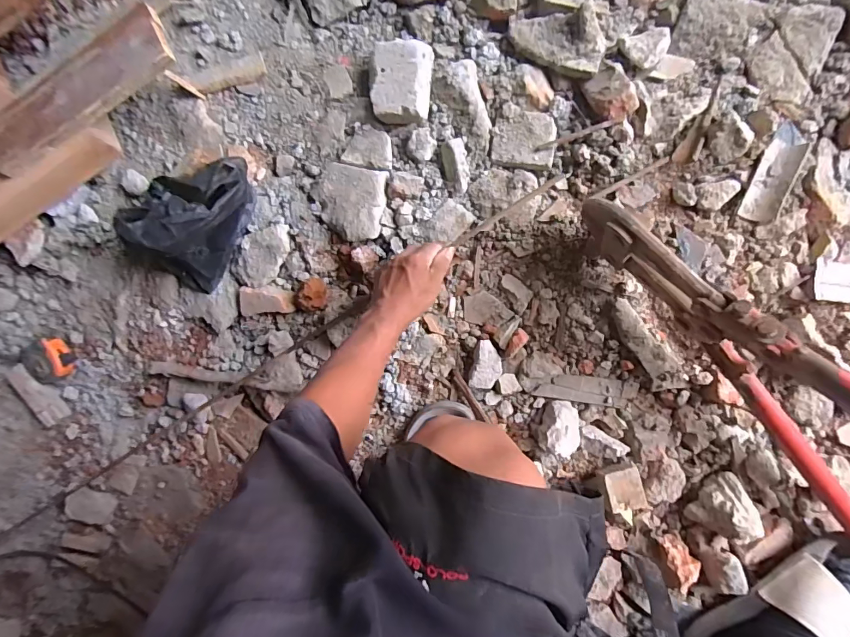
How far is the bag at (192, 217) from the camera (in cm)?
55.1
